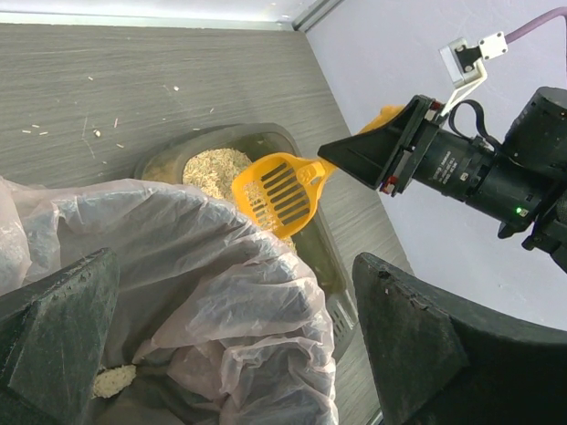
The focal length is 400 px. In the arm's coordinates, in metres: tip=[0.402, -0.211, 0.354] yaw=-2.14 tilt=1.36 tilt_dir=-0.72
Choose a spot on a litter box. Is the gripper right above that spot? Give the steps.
Litter box: at (258, 139)
Where the gripper would land: (49, 341)
Error right in the image ≈ 0.208 m
Error up in the image ≈ 0.279 m
Image right, in the arm's axes = (cos(yaw), sin(yaw)) = (cos(-2.14), sin(-2.14)) = (-0.539, -0.842)
Image up, in the arm's axes = (-sin(yaw), cos(yaw)) = (0.842, -0.539)
Move = error right × image right + error up × image up = 0.208 × (-0.539, -0.842) + 0.279 × (0.842, -0.539) = (0.123, -0.326) m
Goal = tip + move = (0.402, -0.211) + (0.123, -0.326) = (0.525, -0.537) m
Length of the move = √(0.123² + (-0.326)²) = 0.348 m
Lined up (within 0.02 m)? 0.348 ≥ 0.02, so no
